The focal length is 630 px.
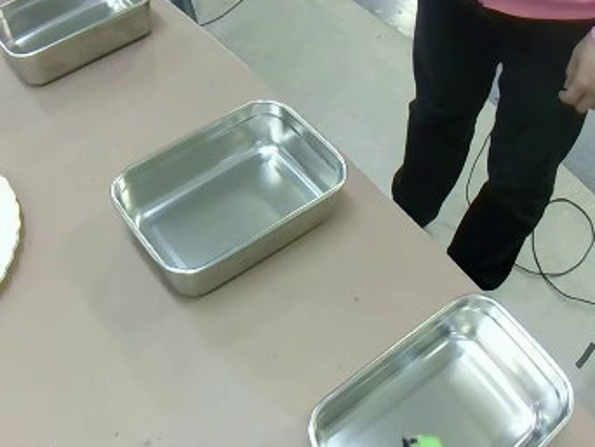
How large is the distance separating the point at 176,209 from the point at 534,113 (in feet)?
2.24

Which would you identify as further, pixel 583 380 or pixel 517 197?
pixel 583 380

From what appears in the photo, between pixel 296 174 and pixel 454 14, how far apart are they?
0.58m

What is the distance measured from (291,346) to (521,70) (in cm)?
67.0

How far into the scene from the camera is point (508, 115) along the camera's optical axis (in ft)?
3.43

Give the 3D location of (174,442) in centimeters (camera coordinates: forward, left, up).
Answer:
(45.2, 9.1, -16.7)

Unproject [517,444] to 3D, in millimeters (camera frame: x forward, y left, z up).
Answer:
(454, -178, -167)

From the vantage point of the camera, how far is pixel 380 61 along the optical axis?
2.06 metres

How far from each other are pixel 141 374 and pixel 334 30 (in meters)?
1.88

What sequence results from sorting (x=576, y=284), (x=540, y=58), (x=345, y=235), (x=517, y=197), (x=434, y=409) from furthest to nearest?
(x=576, y=284) > (x=517, y=197) > (x=540, y=58) > (x=345, y=235) > (x=434, y=409)

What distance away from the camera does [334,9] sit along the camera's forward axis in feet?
7.33

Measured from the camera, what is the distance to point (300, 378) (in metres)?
0.49

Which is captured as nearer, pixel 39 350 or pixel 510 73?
pixel 39 350

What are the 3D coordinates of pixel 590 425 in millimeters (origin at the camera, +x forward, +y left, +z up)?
(472, -252, -160)

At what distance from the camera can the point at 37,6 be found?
71.0cm

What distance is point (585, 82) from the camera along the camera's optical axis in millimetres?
800

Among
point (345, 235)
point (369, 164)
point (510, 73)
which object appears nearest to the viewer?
point (345, 235)

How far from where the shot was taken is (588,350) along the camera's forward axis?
1.48 meters

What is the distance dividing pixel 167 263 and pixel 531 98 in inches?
28.61

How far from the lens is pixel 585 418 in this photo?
475 mm

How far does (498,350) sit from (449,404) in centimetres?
5.7

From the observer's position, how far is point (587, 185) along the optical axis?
1781 millimetres

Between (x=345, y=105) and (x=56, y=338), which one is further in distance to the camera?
(x=345, y=105)
